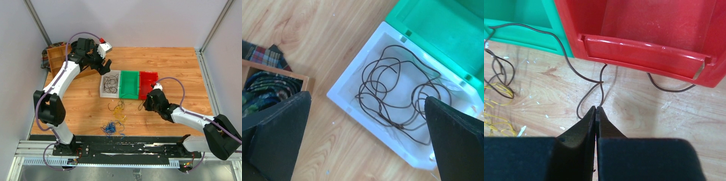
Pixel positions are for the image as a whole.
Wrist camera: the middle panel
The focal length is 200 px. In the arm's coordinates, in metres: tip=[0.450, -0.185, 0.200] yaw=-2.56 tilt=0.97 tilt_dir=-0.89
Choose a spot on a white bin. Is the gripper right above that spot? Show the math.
White bin: at (346, 101)
Spot straight below the gripper: (382, 94)
Error right in the image ≈ -0.041 m
Error up in the image ≈ -0.009 m
Image right, in the arm's axes = (cos(yaw), sin(yaw)) = (cos(-2.56), sin(-2.56)) = (-0.836, -0.549)
Image up, in the arm's axes = (-sin(yaw), cos(yaw)) = (0.549, -0.836)
Move = error right × image right + error up × image up = -0.041 × (-0.836, -0.549) + (-0.009) × (0.549, -0.836) = (0.029, 0.030) m
Target = tip + move = (0.450, -0.185) + (0.029, 0.030) = (0.479, -0.155) m
Distance to move = √(0.029² + 0.030²) = 0.042 m
Lined up (within 0.02 m)? 0.042 ≥ 0.02, so no
